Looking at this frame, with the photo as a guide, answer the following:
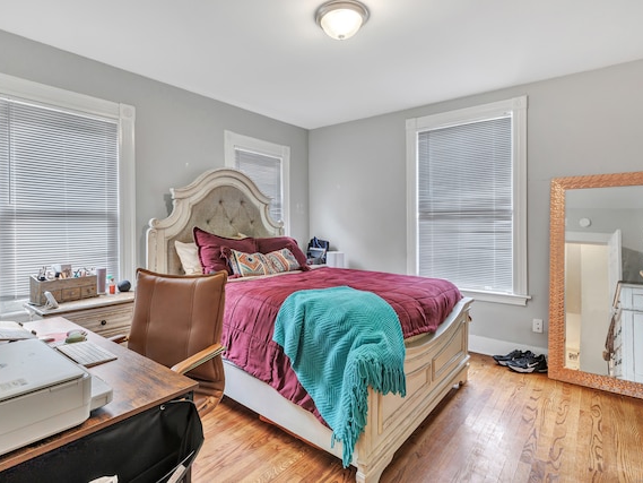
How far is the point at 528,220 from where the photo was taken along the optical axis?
3.29m

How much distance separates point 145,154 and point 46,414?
272 centimetres

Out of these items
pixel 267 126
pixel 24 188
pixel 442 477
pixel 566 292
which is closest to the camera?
pixel 442 477

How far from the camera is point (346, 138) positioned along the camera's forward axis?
4.43 metres

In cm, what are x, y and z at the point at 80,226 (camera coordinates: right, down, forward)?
(-185, -11, 268)

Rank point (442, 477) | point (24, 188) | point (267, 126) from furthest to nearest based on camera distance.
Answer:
1. point (267, 126)
2. point (24, 188)
3. point (442, 477)

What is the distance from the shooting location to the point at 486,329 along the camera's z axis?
354 cm

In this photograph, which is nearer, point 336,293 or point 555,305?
point 336,293

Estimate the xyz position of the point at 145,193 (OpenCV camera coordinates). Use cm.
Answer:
(-154, -41, 305)

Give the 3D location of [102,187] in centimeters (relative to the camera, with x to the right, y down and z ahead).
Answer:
(-175, -43, 279)

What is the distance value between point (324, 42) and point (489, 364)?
10.0ft

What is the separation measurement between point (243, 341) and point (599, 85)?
3423mm

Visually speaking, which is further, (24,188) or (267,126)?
(267,126)

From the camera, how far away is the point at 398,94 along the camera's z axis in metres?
3.48

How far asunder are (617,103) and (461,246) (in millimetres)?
1670

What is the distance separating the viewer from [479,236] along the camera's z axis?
11.7ft

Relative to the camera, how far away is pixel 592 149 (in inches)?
118

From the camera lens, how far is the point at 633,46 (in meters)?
2.60

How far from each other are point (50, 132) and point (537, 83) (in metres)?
3.99

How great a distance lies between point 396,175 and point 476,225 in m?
1.02

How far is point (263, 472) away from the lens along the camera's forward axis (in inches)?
70.0

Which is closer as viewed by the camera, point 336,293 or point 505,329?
point 336,293

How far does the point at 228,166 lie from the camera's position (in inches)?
146
